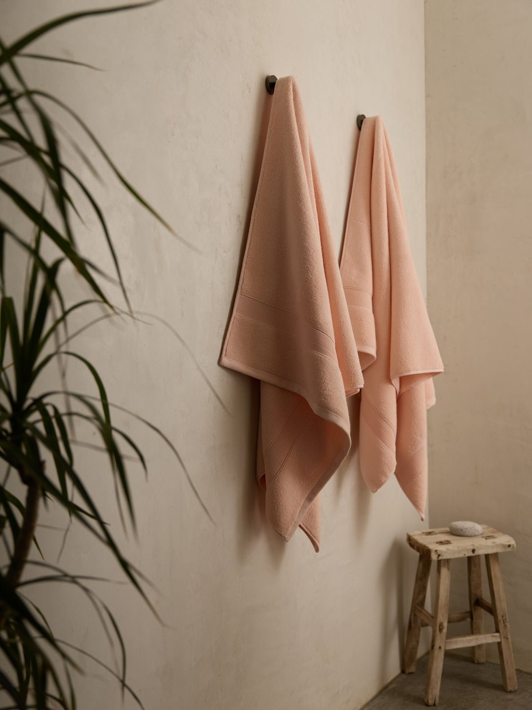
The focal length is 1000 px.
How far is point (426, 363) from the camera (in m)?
2.47
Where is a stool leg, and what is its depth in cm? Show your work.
Position in the image: (439, 632)
Endpoints: (432, 704), (445, 559)
Apparent size = √((445 - 432)² + (704 - 559)²) = 146 px
True size ≈ 37.4 cm
Depth = focal length × true size / apparent size = 1000 × 37.4 / 146 = 256.2 cm
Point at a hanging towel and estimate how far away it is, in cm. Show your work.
Position in the image: (294, 325)
Endpoints: (283, 80), (316, 549)
Apparent size = √((316 - 283)² + (549 - 80)²) = 470 px
True size ≈ 99.3 cm
Depth = focal length × true size / apparent size = 1000 × 99.3 / 470 = 211.3 cm
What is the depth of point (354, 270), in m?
2.44
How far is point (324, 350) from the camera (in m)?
2.07
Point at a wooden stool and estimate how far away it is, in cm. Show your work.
Position in the image: (476, 602)
Endpoints: (435, 704), (459, 536)
Apparent size = √((459 - 435)² + (704 - 536)²) = 170 px
True size ≈ 44.5 cm
Depth = focal length × true size / apparent size = 1000 × 44.5 / 170 = 261.8 cm
